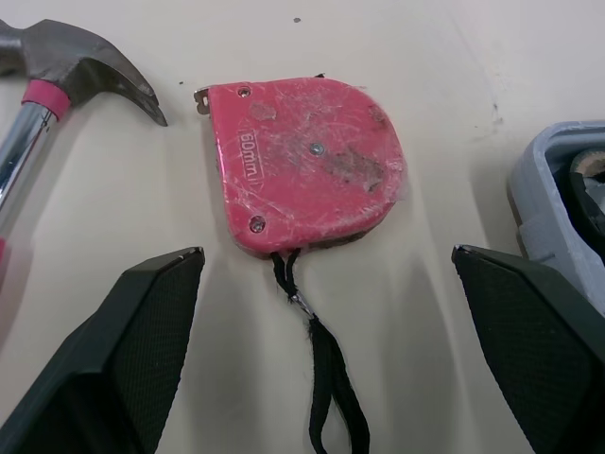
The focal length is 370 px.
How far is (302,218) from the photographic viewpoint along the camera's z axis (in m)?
0.10

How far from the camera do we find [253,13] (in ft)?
0.51

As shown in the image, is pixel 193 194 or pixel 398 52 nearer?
pixel 193 194

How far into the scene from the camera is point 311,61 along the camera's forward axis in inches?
5.75

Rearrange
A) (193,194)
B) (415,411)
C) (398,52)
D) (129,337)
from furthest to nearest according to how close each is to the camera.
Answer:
(398,52), (193,194), (415,411), (129,337)

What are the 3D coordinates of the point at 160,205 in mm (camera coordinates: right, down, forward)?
(-45, -7, 118)

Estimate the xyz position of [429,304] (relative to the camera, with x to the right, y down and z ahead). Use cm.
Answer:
(3.9, 2.3, 11.1)

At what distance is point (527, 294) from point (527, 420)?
0.081 ft

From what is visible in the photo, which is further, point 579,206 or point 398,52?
point 398,52

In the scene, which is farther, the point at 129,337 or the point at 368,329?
the point at 368,329

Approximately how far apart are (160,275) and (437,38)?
148mm

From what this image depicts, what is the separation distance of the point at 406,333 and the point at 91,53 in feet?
0.44

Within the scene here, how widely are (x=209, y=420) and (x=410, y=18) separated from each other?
0.557 feet

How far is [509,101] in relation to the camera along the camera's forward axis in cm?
14.4

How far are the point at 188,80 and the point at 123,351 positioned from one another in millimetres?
109

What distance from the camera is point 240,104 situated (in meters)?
0.11

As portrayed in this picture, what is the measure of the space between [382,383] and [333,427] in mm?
18

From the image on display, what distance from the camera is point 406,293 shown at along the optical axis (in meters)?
0.11

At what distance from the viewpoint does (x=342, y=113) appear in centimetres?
11.5

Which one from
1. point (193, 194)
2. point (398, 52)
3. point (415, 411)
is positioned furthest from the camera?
point (398, 52)

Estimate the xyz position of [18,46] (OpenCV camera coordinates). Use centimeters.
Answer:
(-9.5, -6.1, 12.4)

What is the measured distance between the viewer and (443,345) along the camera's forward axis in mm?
107

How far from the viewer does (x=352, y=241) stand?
11.6 centimetres
